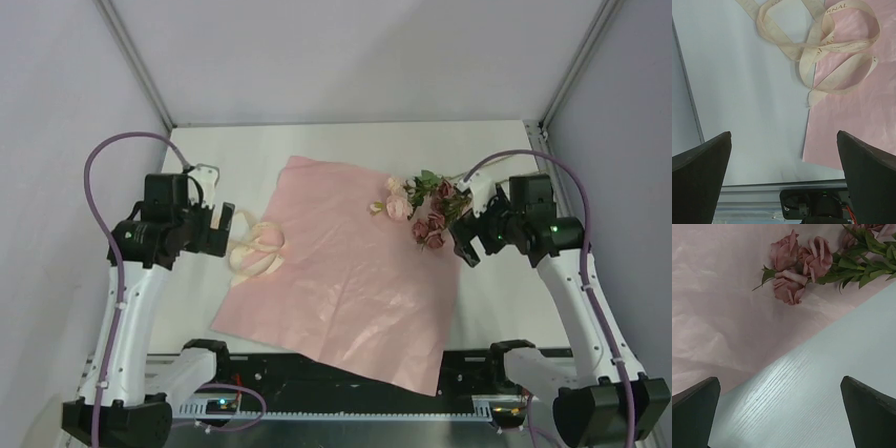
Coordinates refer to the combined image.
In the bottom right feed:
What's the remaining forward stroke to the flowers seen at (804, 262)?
around 178 millimeters
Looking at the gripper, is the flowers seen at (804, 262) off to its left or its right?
right
